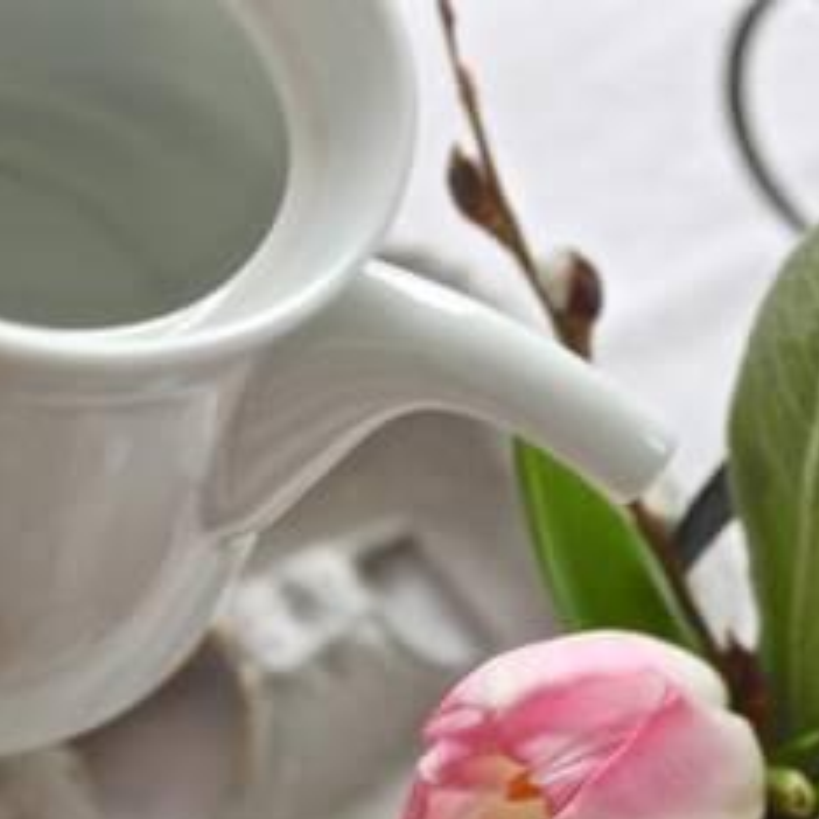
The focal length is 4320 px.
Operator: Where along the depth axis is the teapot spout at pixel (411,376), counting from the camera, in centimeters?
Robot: 55.8cm.
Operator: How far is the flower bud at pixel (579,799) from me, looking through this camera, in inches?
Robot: 21.8in.
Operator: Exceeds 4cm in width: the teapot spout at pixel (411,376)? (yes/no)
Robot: No.
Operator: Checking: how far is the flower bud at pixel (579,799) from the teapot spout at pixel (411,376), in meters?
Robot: 0.059m.
